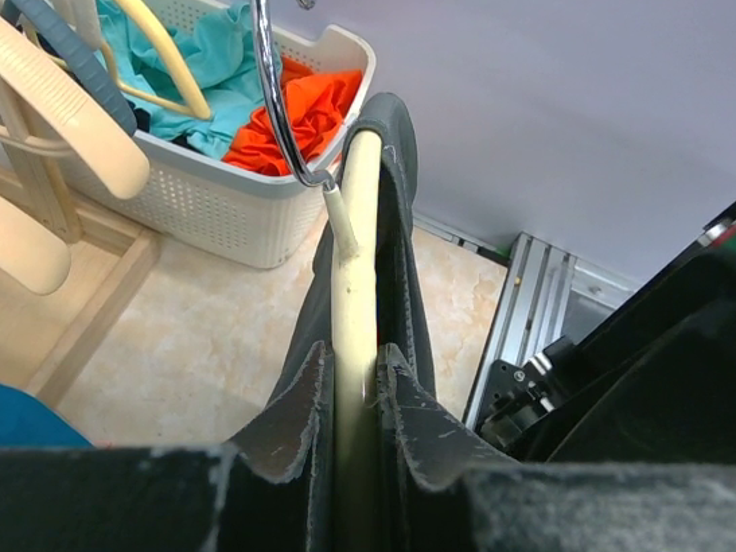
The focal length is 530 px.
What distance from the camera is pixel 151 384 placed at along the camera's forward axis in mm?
578

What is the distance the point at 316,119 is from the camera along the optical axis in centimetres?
58.9

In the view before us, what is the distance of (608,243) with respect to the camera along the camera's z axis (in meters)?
0.755

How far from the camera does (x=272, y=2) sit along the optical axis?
0.650 meters

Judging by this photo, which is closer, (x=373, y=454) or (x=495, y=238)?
(x=373, y=454)

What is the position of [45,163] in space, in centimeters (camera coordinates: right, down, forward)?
(-31.7, -11.0, 50.8)

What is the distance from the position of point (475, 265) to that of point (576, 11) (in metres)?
0.337

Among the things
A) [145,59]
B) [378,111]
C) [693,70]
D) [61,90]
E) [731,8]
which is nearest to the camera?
[378,111]

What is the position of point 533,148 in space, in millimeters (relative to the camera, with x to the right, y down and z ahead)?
(211, -162, 679)

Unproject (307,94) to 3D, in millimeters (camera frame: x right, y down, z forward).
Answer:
(-67, -199, 583)

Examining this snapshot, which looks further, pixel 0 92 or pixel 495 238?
pixel 495 238

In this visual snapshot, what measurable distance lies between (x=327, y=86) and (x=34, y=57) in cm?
41.0

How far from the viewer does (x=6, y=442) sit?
1.539 ft

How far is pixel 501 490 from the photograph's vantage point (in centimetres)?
3.4

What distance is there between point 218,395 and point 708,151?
2.030ft

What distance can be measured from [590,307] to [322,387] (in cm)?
72.6

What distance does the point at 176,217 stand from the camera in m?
0.612

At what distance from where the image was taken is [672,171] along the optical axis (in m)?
0.635

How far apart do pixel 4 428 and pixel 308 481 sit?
0.535 m

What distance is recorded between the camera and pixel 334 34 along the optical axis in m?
0.643

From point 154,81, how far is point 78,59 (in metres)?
0.499

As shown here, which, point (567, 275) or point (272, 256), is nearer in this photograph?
point (272, 256)

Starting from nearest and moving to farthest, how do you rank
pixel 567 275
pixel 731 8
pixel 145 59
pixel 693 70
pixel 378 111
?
pixel 378 111, pixel 731 8, pixel 693 70, pixel 145 59, pixel 567 275
